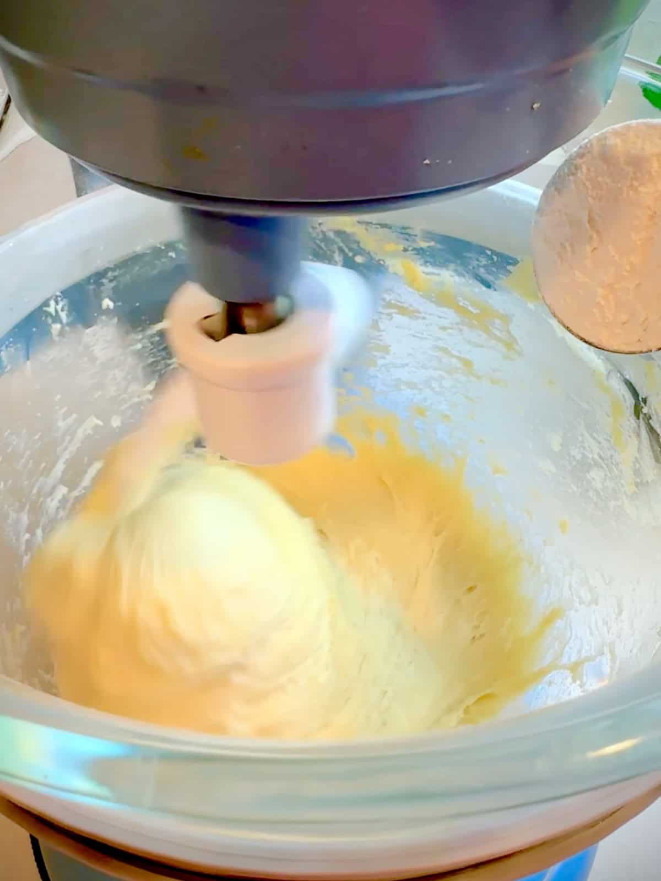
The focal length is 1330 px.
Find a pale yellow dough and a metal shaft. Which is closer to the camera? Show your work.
Pale yellow dough: at (286, 594), depth: about 46.0 cm
Metal shaft: at (243, 254), depth: about 29.0 cm
Depths: 29.0 < 46.0
Answer: metal shaft
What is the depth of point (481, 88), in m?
0.252
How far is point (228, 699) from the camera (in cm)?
44.3
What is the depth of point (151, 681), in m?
0.435
